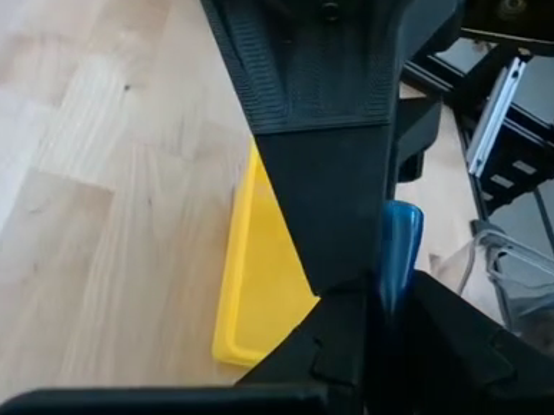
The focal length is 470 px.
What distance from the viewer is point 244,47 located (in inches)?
4.17

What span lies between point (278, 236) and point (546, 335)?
259mm

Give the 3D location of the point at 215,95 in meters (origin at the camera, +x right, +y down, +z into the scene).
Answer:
(-0.051, -0.096, 0.404)

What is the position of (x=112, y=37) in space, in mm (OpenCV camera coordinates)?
(-127, -133, 382)

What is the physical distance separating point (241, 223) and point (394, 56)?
7.77 inches

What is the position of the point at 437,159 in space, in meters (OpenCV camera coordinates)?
(0.190, -0.057, 0.527)

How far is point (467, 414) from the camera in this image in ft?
0.210

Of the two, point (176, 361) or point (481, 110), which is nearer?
point (176, 361)

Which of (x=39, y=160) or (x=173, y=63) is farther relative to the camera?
(x=173, y=63)

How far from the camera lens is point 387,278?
9.4 cm

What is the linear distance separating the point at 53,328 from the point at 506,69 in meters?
0.542

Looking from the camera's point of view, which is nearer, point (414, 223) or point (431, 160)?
point (414, 223)

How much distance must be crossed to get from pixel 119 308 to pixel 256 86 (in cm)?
21.4

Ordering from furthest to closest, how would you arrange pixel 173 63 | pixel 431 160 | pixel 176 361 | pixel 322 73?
pixel 431 160, pixel 173 63, pixel 176 361, pixel 322 73

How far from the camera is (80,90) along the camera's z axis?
13.53 inches

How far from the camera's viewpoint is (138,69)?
0.379 metres

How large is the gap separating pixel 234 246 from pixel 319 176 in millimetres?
201

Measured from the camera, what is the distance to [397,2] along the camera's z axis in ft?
0.317

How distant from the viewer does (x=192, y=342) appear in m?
0.290

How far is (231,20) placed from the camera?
0.106 meters

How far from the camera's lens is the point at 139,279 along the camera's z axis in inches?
11.63

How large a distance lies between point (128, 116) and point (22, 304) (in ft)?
0.491

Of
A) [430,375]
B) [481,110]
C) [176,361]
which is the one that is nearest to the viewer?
[430,375]
